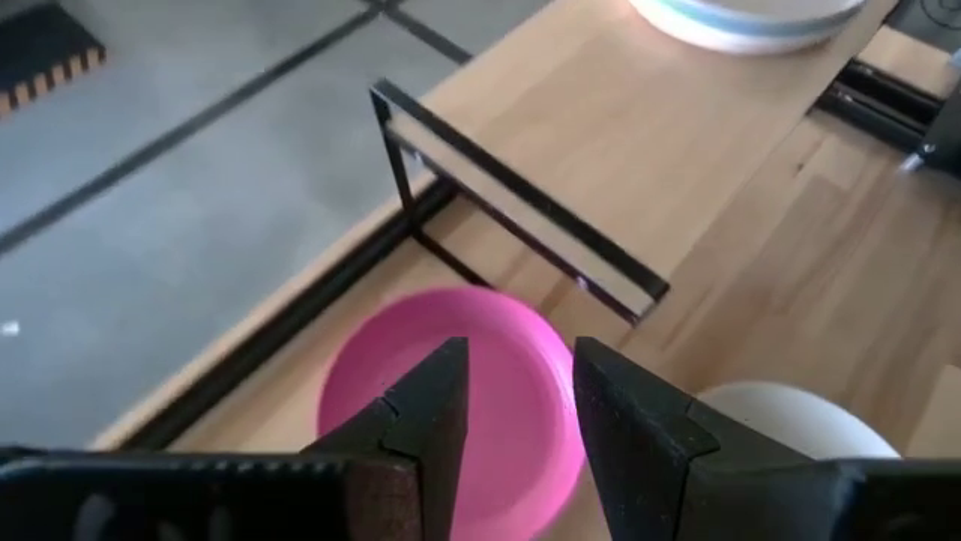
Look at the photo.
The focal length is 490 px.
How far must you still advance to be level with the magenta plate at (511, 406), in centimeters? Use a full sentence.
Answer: The remaining forward travel before the fingers are even with the magenta plate at (511, 406) is 21.9 cm.
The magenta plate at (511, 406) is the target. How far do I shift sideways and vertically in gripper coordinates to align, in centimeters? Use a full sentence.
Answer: The alignment correction needed for the magenta plate at (511, 406) in the gripper frame is 1.0 cm to the right and 16.6 cm down.
